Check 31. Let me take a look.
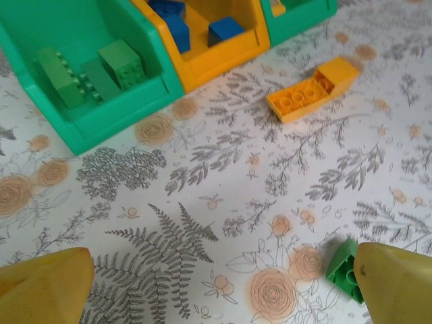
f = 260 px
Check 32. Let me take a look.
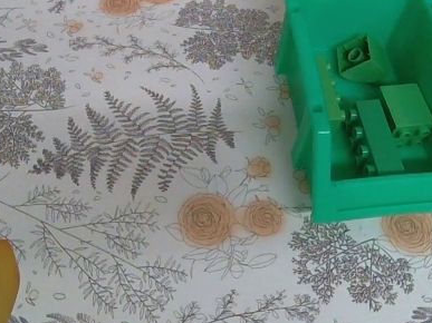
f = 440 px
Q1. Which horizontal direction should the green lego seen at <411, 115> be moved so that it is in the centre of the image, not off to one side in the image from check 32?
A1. Left.

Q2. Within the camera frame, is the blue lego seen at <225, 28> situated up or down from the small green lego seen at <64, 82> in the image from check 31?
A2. Up.

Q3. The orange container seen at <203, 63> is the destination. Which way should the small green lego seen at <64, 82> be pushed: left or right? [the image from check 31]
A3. Right.

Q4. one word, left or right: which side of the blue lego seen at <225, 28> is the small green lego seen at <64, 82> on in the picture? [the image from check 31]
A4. Left.

